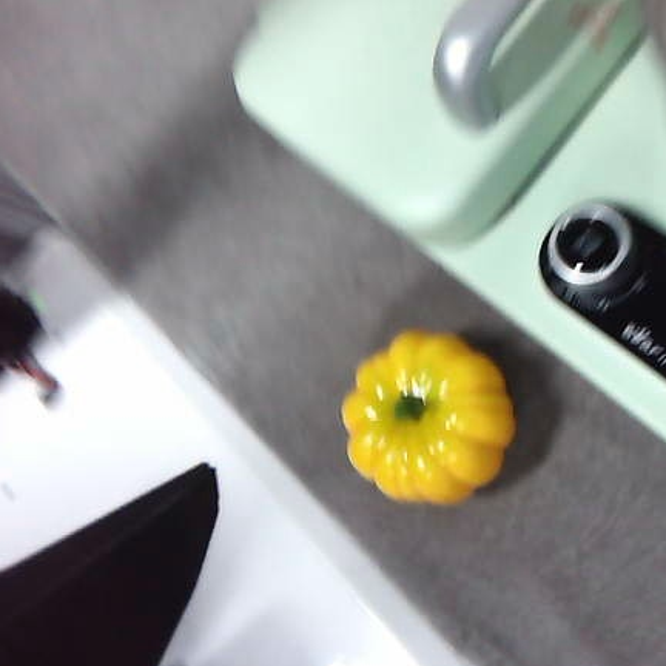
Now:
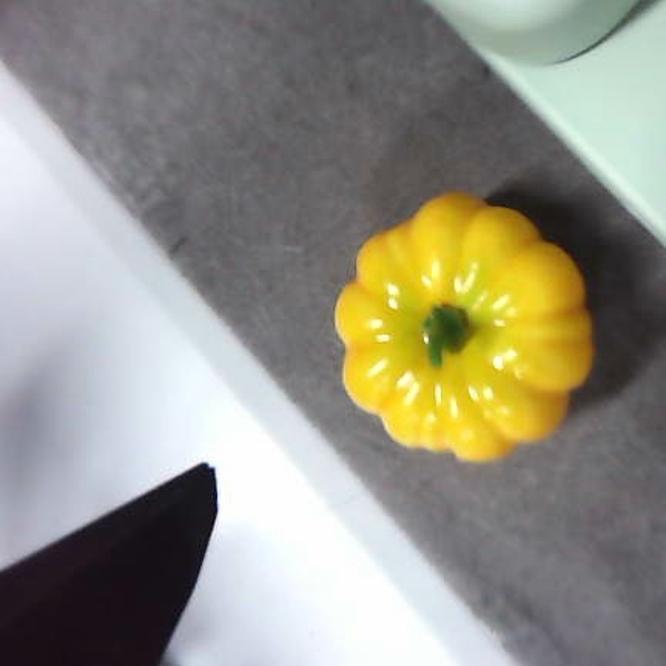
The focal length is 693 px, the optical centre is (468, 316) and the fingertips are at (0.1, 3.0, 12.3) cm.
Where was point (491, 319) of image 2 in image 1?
[438, 397]
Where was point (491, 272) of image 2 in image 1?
[436, 368]
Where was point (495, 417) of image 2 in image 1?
[448, 463]
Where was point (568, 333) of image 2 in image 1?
[491, 402]
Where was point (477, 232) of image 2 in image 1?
[426, 346]
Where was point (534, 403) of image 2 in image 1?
[472, 451]
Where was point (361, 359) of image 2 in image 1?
[359, 436]
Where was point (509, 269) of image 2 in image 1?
[449, 367]
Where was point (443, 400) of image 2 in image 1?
[412, 457]
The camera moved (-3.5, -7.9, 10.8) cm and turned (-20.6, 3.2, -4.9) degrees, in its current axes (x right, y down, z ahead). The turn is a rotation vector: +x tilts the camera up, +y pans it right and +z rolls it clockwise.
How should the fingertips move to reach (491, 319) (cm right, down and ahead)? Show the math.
In image 1: (438, 397)
Lens distortion: small
Without the rotation = (438, 397) rotated by (20.6, -3.2, 4.9) degrees = (401, 139)
Shift in y = 139 - 319 = -180 px
Pixels from centre = 139 - 316 = -177 px
Depth = (focal length * move down - pixels from centre * move ahead) / shift = (693 * (-7.9) - (-177) * 10.8) / (-180) = (-5474.7 - (-1911.6)) / (-180) = -3563.1 / (-180) = 19.8 cm
Right of the camera = (x - centre x) * depth / focal length = (491 - 468) * 19.8 / 693 = 0.7 cm
Down from the camera = (y - centre y) * depth / focal length = (319 - 316) * 19.8 / 693 = 0.1 cm
Offset = (right, down, depth) - fingertips = (0.7, 0.1, 19.8) - (0.1, 3.0, 12.3) = (0.6, -2.9, 7.5) cm
Is that point where the fingertips would close? no
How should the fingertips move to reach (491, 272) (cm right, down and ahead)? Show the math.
In image 1: (436, 368)
Lens distortion: small
Without the rotation = (436, 368) rotated by (20.6, -3.2, 4.9) degrees = (401, 108)
Shift in y = 108 - 272 = -164 px
Pixels from centre = 108 - 316 = -208 px
Depth = (focal length * move down - pixels from centre * move ahead) / shift = (693 * (-7.9) - (-208) * 10.8) / (-164) = (-5474.7 - (-2246.4)) / (-164) = -3228.3 / (-164) = 19.7 cm
Right of the camera = (x - centre x) * depth / focal length = (491 - 468) * 19.7 / 693 = 0.7 cm
Down from the camera = (y - centre y) * depth / focal length = (272 - 316) * 19.7 / 693 = -1.3 cm
Offset = (right, down, depth) - fingertips = (0.7, -1.3, 19.7) - (0.1, 3.0, 12.3) = (0.6, -4.3, 7.4) cm
Is that point where the fingertips would close? no
